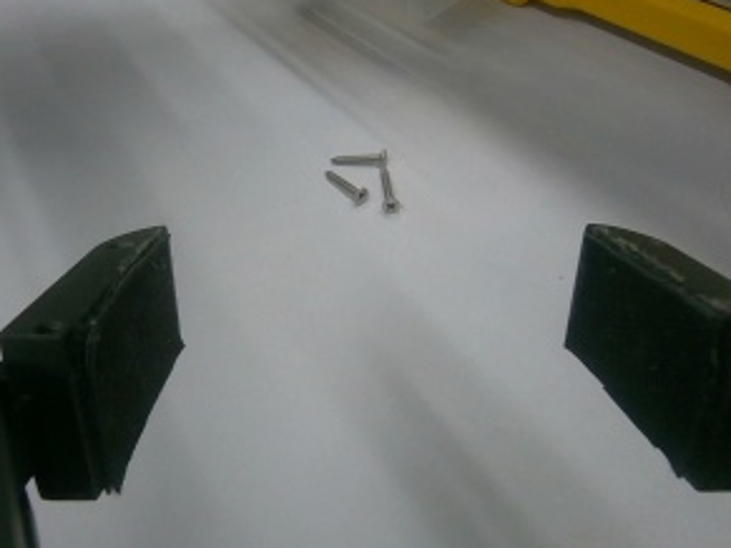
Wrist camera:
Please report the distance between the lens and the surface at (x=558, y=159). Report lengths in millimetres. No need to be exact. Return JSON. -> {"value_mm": 219}
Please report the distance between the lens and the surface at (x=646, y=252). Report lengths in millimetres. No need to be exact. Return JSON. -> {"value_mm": 89}
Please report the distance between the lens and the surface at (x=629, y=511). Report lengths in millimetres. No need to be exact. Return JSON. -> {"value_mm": 144}
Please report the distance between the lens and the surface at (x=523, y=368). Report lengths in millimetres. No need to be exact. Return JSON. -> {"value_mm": 171}
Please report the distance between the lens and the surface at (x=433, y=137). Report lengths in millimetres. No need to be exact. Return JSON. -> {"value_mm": 236}
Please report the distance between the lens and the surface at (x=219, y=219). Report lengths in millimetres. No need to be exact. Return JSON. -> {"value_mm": 227}
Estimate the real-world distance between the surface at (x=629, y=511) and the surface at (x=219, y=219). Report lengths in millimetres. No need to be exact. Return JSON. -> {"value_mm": 175}
